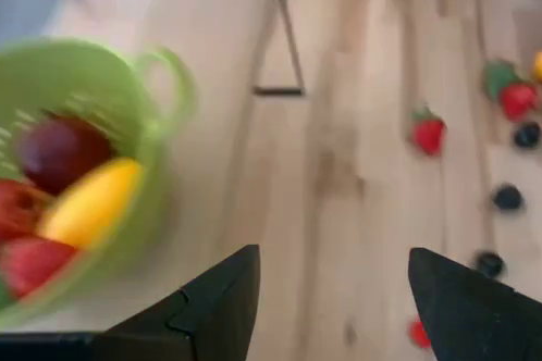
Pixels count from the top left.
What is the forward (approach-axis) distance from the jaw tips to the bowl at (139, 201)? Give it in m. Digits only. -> 0.037
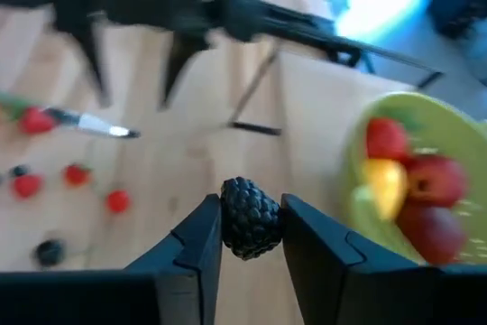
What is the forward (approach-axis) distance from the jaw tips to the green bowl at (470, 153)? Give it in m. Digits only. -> 0.128
